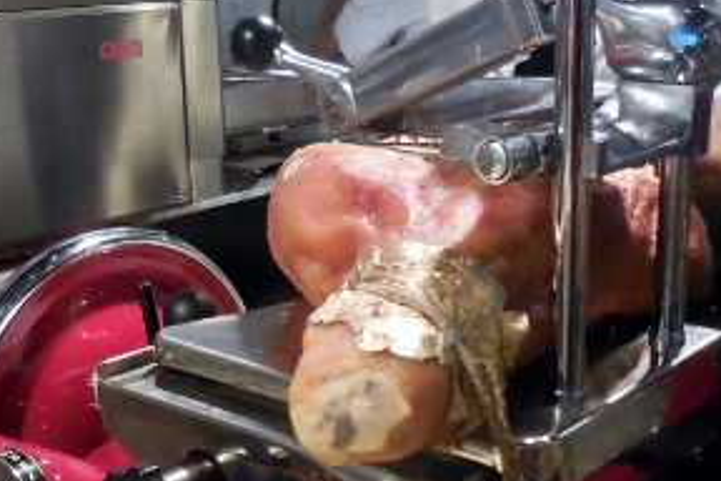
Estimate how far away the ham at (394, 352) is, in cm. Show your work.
Opposite edges: (270, 252), (657, 252)
Physical span ≈ 24.0 cm
Span in the image = 657 - 270 = 387 px
Focal length ≈ 1160 px
Depth = focal length × physical span / span in the image = 1160 × 24.0 / 387 = 71.9 cm
